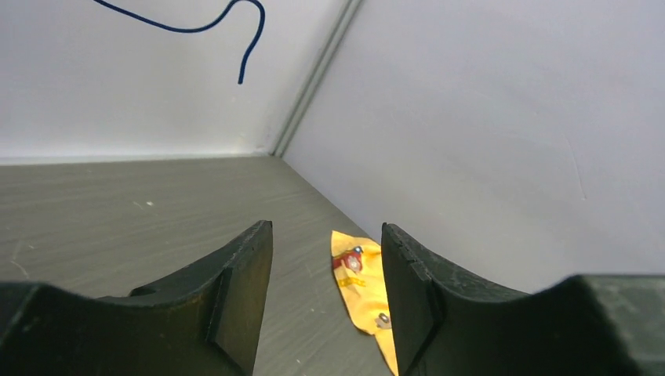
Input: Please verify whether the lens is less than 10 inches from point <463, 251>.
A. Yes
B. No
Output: B
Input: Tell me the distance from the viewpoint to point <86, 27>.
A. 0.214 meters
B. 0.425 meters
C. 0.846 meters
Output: B
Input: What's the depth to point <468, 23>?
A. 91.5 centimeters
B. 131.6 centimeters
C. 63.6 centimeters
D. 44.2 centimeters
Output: C
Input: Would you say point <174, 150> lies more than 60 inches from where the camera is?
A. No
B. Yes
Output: A
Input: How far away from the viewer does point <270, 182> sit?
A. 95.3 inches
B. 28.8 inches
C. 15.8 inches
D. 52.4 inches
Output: B
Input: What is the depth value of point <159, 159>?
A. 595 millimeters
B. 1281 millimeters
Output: A
